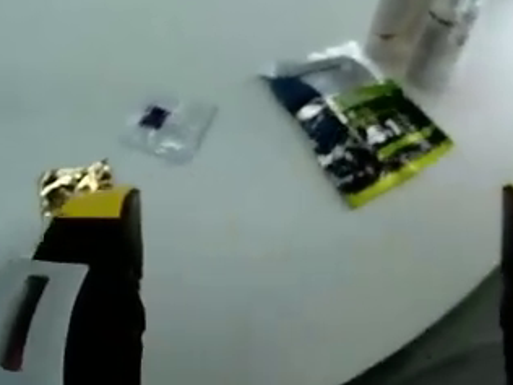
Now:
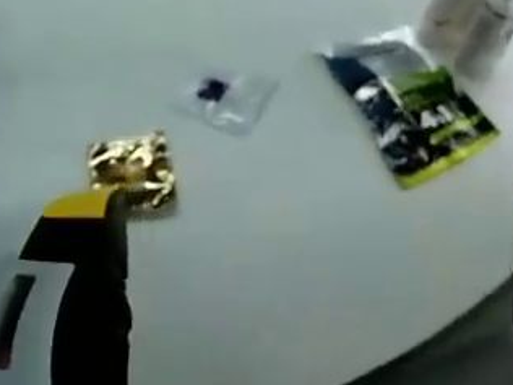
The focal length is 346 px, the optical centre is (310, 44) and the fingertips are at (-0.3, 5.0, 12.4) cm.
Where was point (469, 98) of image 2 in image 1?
[420, 109]
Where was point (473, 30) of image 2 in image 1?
[420, 39]
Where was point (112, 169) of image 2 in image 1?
[62, 197]
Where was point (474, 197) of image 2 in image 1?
[432, 210]
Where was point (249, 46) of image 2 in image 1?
[192, 71]
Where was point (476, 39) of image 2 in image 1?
[424, 49]
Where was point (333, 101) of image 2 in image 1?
[275, 122]
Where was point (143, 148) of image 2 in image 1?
[89, 176]
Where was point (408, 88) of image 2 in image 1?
[353, 104]
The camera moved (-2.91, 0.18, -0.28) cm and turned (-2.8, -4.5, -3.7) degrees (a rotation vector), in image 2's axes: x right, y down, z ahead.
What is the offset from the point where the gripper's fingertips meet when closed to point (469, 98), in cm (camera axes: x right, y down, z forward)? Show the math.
In image 1: (420, 109)
Lens distortion: too large to triangulate
Depth: about 30.5 cm
Right of the camera: about 15.3 cm
Down from the camera: about 5.2 cm
From the fingertips = (right, down, depth) - fingertips = (15.3, 5.2, 30.5) - (-0.3, 5.0, 12.4) = (15.6, 0.2, 18.1) cm
If I closed now, would that point be between the fingertips? no
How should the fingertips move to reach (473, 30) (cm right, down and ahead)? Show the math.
In image 1: (420, 39)
Lens distortion: too large to triangulate
Depth: about 31.5 cm
Right of the camera: about 16.0 cm
Down from the camera: about -1.4 cm
From the fingertips = (right, down, depth) - fingertips = (16.0, -1.4, 31.5) - (-0.3, 5.0, 12.4) = (16.3, -6.4, 19.1) cm
If I closed now, would that point be between the fingertips? no
